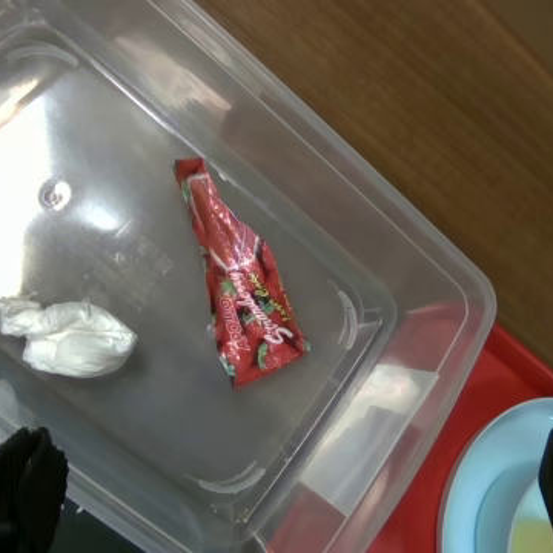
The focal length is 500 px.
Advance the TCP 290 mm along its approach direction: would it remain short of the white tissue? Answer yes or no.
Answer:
No.
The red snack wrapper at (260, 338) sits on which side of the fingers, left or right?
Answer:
Left.
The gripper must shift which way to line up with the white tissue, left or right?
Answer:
Left.
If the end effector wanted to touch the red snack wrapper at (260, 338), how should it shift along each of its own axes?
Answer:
26 mm left, 90 mm down and 179 mm forward.
